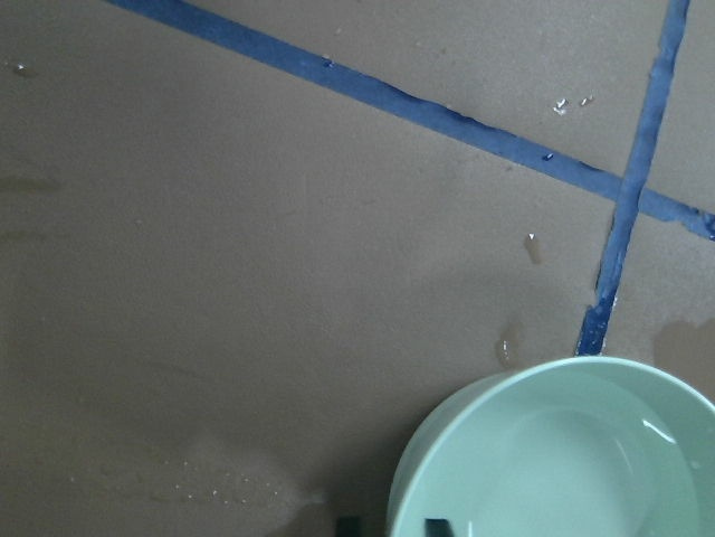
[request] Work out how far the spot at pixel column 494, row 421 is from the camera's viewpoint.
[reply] 17.5 cm
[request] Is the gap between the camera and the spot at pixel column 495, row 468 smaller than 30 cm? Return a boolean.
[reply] True
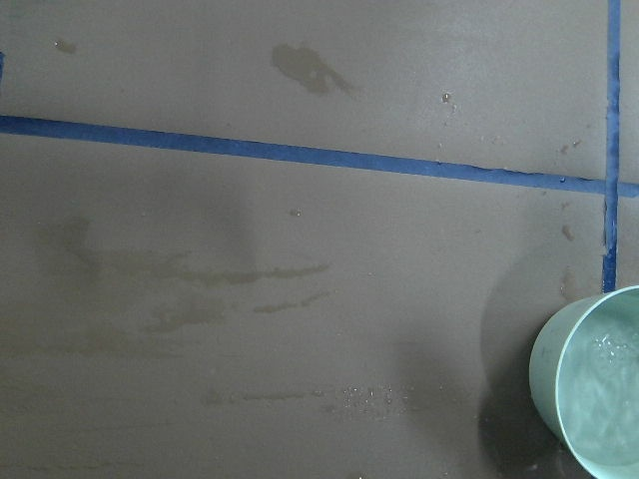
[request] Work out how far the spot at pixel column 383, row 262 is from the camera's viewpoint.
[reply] 29.2 cm
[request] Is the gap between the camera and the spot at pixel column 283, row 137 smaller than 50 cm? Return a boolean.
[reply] True
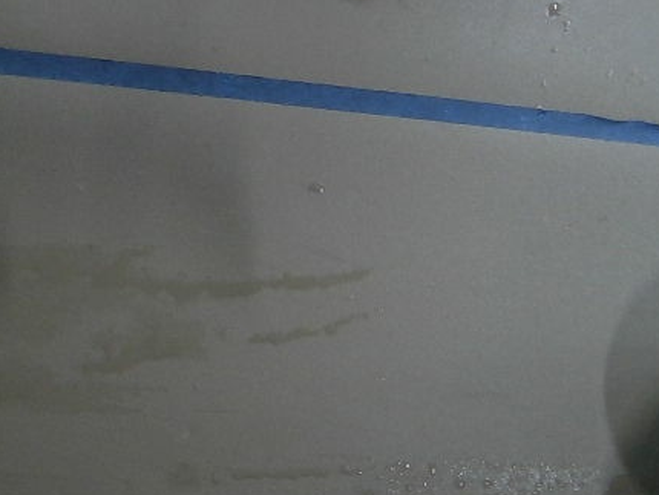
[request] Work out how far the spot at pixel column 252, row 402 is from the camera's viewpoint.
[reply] 27.4 cm
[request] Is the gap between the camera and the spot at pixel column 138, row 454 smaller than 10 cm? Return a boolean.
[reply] False
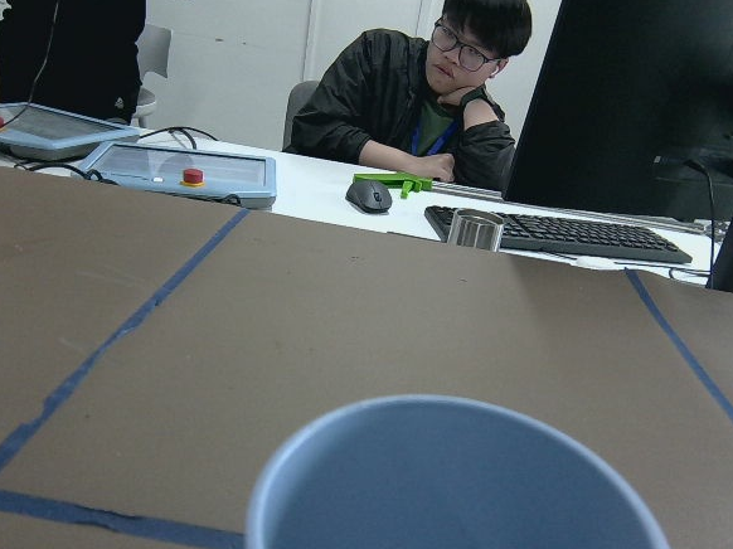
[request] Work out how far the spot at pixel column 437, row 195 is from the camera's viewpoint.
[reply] 113.9 cm
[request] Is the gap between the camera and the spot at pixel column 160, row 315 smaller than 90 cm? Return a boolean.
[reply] True
